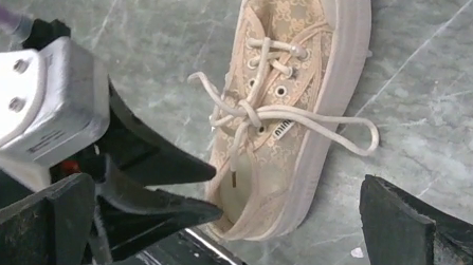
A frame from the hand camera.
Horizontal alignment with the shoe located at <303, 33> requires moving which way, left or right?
Horizontally, the shoe located at <303, 33> is offset from the gripper to the right.

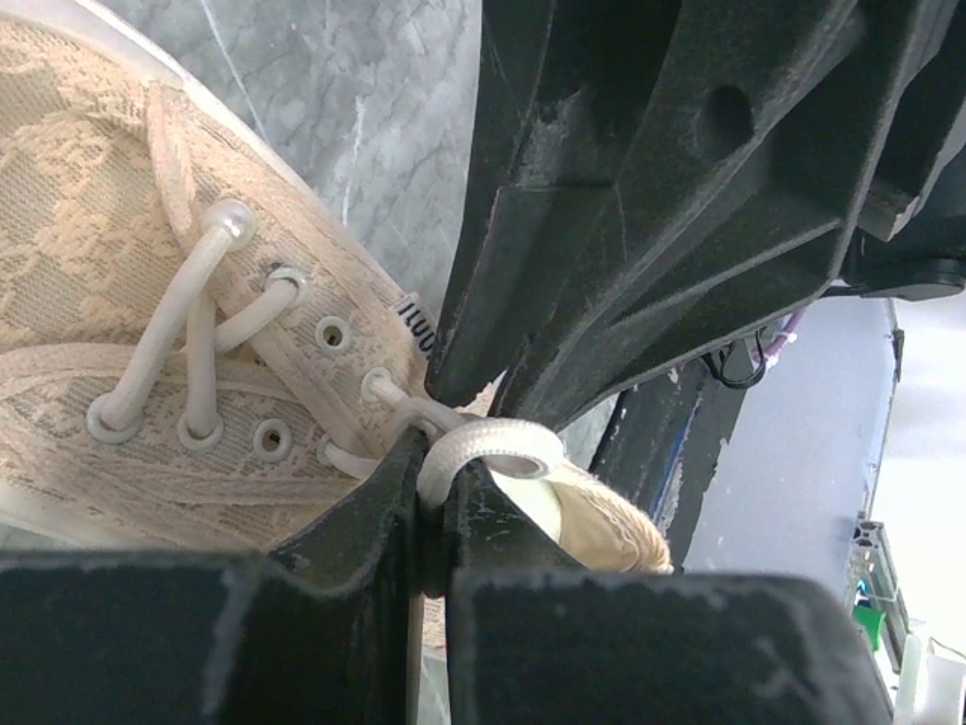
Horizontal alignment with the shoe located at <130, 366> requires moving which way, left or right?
Horizontally, the shoe located at <130, 366> is offset from the gripper to the left.

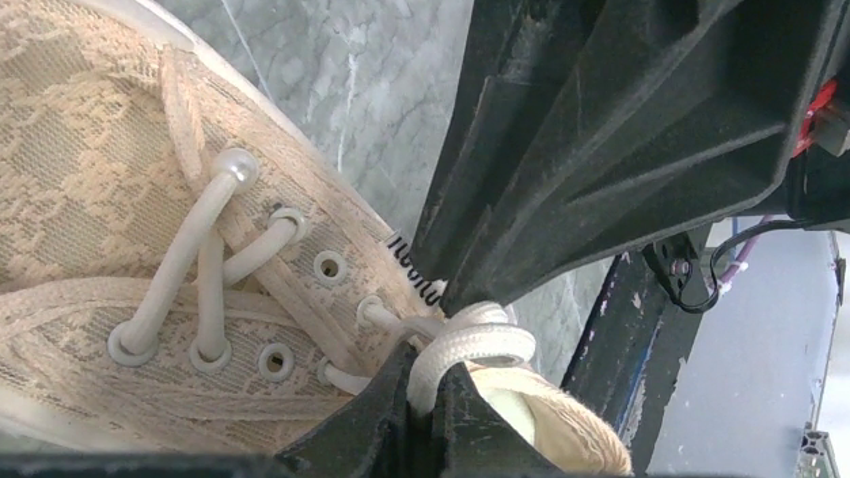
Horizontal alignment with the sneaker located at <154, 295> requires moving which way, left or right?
Horizontally, the sneaker located at <154, 295> is offset from the gripper to the left.

